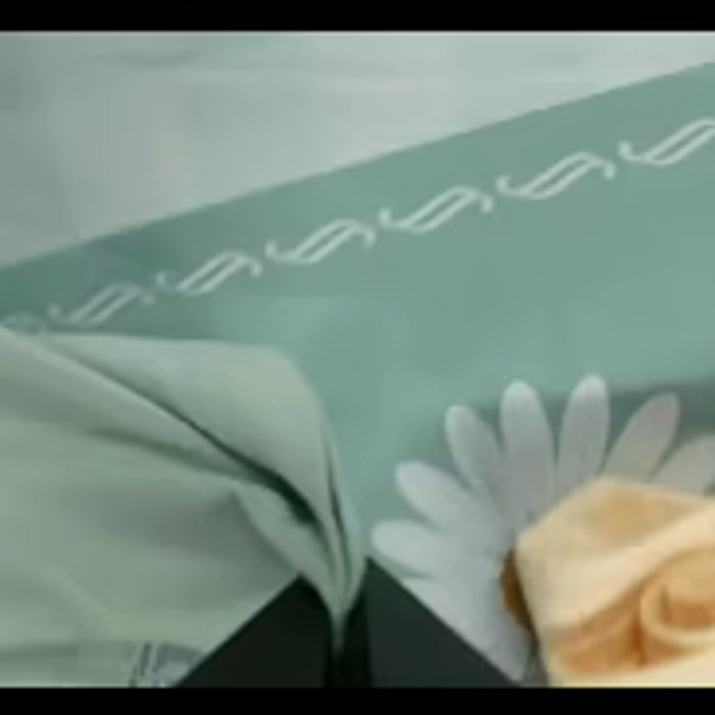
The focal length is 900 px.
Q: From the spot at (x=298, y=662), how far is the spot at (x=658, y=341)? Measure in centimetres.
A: ~18.9 centimetres
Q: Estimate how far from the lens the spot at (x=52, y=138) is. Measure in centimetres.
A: ~29.2 centimetres
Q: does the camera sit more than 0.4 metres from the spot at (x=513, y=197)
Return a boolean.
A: False
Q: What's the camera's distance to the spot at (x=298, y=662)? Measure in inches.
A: ~5.3 inches
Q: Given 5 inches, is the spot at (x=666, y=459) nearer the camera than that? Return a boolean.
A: False
